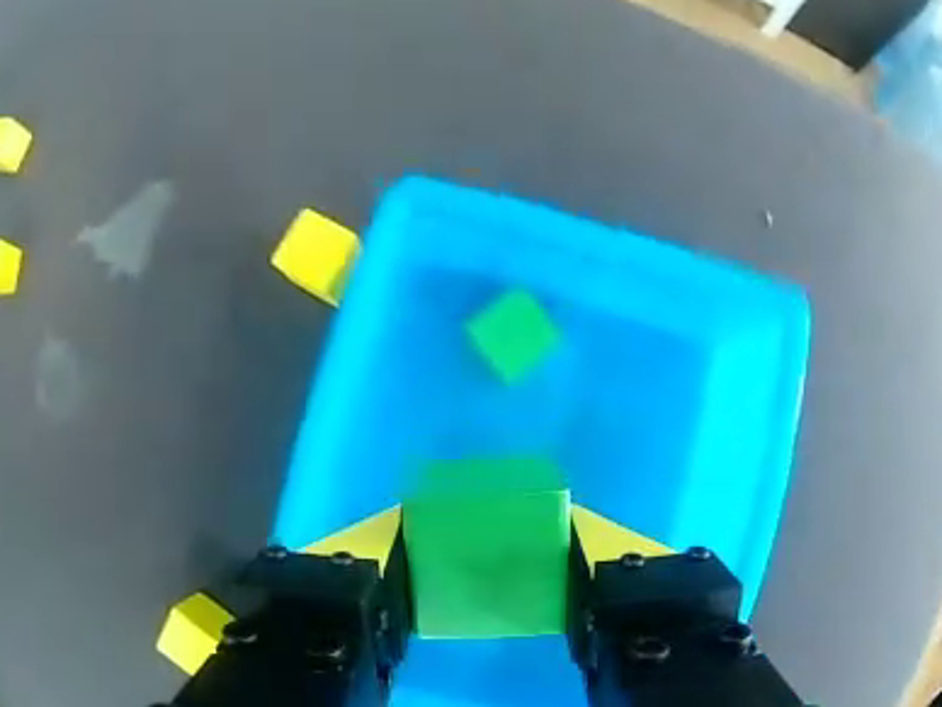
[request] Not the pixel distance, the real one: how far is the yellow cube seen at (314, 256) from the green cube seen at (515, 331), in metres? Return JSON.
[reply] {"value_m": 0.093}
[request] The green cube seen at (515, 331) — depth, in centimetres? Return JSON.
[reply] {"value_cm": 20.4}
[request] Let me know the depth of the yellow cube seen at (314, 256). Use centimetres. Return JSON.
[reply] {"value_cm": 21.0}
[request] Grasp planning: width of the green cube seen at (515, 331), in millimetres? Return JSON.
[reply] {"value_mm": 29}
